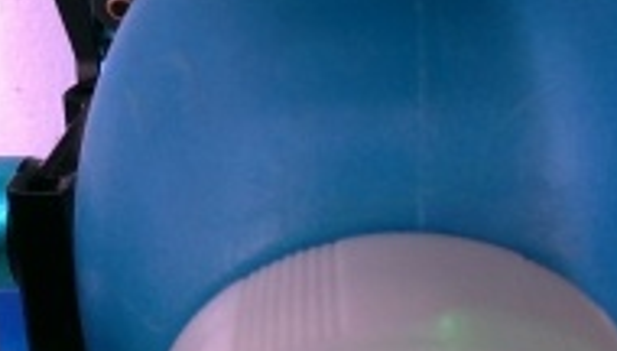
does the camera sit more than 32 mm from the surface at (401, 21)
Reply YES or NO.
YES
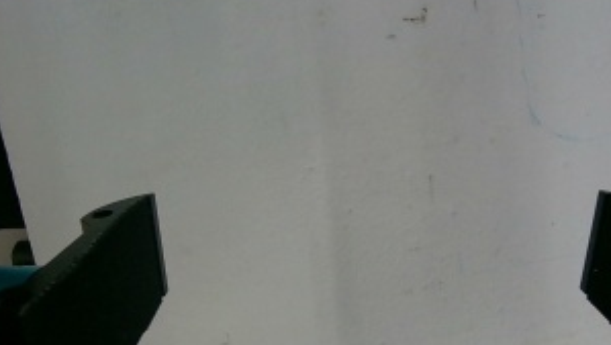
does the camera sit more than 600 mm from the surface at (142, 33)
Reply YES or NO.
NO
